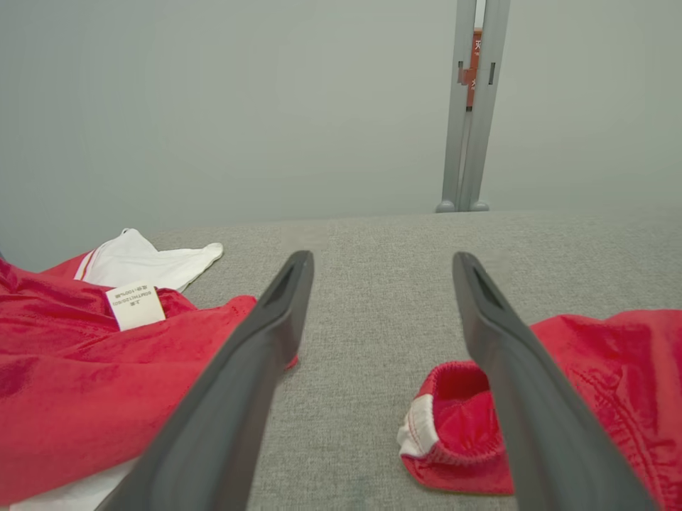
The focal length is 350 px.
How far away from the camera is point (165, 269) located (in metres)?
0.317

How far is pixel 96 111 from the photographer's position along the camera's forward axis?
628 millimetres

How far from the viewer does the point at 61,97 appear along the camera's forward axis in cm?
61.7

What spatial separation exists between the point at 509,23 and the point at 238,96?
463 mm

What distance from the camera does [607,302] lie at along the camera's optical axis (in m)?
0.239

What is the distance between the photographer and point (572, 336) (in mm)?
190

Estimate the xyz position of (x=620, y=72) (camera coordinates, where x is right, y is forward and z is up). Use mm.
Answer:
(479, 530, 316)

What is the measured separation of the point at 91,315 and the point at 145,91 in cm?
53.4

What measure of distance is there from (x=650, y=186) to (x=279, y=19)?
771 mm

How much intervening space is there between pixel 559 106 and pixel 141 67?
72.0cm

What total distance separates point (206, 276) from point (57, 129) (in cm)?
57.0

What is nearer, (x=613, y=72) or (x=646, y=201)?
(x=613, y=72)

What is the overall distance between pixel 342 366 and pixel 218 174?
0.569 meters

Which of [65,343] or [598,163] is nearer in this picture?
[65,343]

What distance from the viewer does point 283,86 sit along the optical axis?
0.591 meters

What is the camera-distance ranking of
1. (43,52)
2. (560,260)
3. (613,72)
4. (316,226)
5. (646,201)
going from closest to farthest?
(560,260), (316,226), (613,72), (43,52), (646,201)

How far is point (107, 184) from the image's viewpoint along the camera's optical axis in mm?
706

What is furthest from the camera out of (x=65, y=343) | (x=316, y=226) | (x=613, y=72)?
(x=613, y=72)

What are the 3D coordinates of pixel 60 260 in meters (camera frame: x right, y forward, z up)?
(-0.621, 0.809, -0.009)

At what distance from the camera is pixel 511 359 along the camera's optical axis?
0.070 meters

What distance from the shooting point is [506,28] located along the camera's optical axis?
0.513 meters

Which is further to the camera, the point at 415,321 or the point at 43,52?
the point at 43,52

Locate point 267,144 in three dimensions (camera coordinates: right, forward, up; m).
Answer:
(-0.134, 0.647, 0.207)
